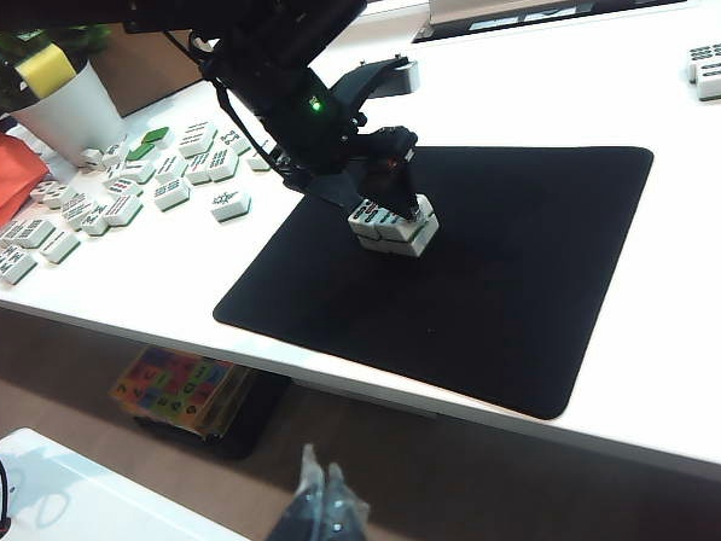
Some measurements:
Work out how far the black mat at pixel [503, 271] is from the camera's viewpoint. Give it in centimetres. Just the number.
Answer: 46.5
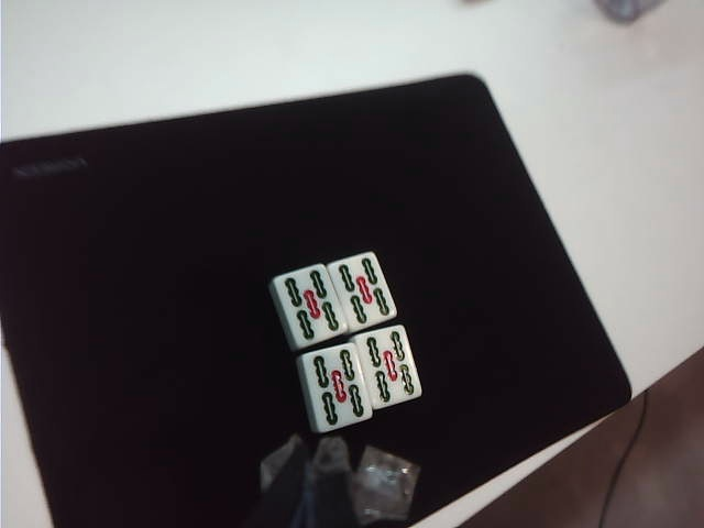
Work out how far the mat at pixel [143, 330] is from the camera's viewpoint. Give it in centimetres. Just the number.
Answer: 27.7
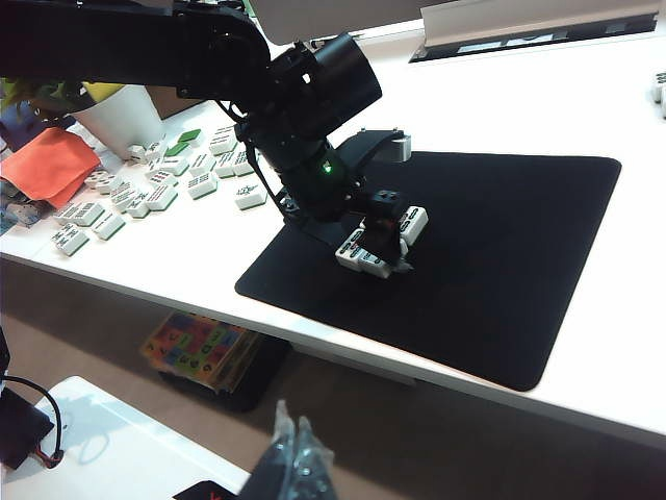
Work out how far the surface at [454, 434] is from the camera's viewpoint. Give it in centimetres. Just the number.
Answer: 115.6
